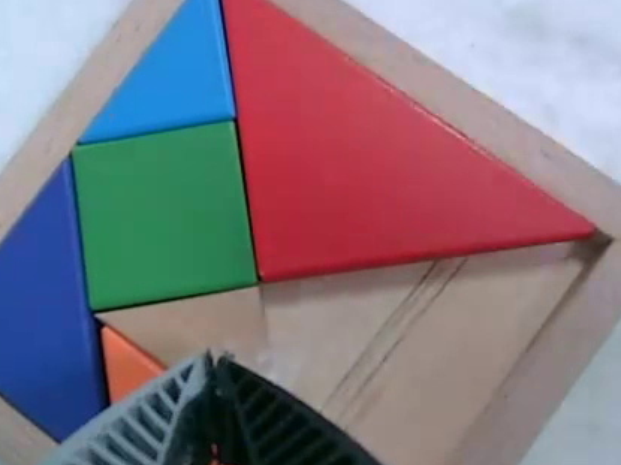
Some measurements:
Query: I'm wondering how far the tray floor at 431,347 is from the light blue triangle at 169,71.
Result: Estimated: 8.0 centimetres.
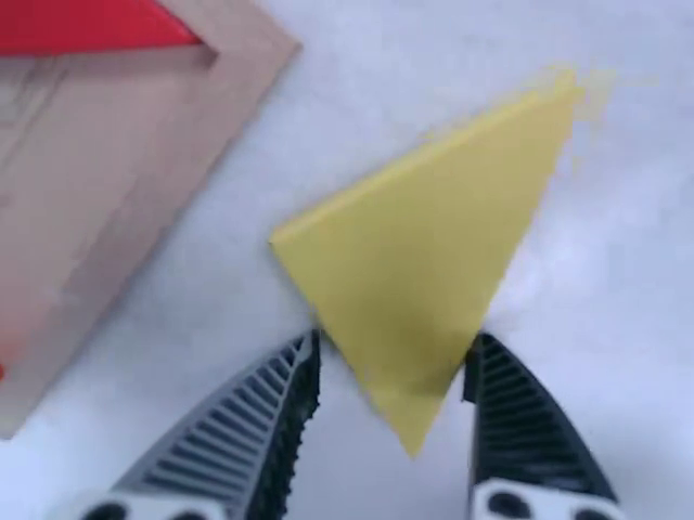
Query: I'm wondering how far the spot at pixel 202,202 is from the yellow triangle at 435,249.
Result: Estimated: 5.3 centimetres.
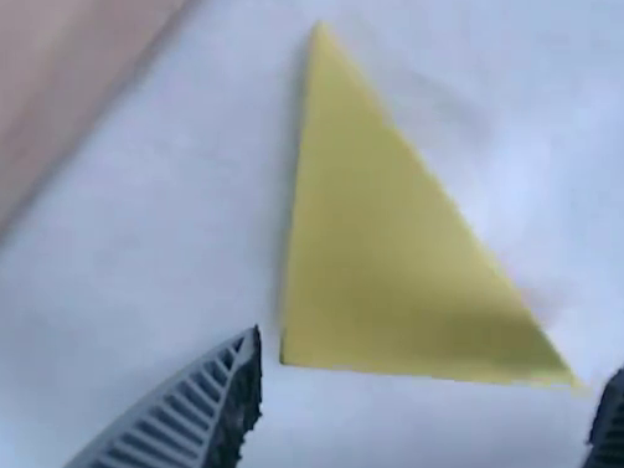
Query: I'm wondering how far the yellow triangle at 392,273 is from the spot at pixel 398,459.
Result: Estimated: 5.6 centimetres.
